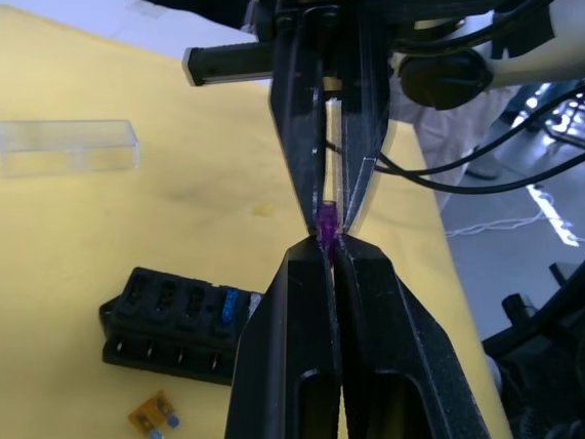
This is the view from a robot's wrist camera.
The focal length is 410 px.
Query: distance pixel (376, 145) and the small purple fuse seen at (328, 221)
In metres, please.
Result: 0.024
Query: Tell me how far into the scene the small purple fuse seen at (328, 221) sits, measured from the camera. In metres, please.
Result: 0.094
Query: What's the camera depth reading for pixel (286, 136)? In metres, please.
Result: 0.104
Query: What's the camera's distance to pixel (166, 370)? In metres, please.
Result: 0.204
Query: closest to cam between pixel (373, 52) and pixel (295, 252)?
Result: pixel (295, 252)
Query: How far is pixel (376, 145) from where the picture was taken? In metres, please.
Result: 0.101
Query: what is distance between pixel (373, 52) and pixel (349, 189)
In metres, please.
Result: 0.041
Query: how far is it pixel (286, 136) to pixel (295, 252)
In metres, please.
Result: 0.036
